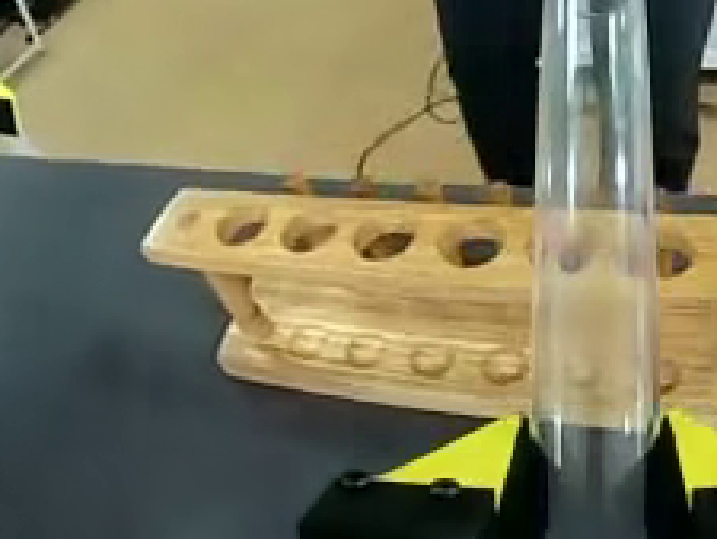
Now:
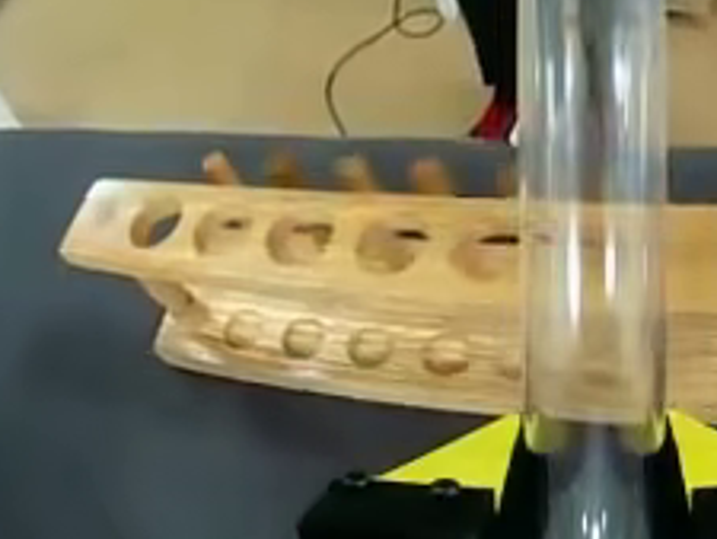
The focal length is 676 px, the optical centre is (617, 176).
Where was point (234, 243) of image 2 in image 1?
[320, 244]
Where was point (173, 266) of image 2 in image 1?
[261, 261]
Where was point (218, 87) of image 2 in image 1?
[251, 161]
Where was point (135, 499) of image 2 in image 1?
[183, 497]
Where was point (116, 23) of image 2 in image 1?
[151, 92]
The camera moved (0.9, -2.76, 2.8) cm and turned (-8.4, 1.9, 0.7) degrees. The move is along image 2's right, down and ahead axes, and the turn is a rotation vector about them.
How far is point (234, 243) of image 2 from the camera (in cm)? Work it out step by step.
Match in image 1: (320, 244)
Lens distortion: too large to triangulate
Depth ~ 18.4 cm
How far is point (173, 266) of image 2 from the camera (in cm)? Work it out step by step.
Match in image 1: (261, 261)
Lens distortion: too large to triangulate
Depth ~ 17.7 cm
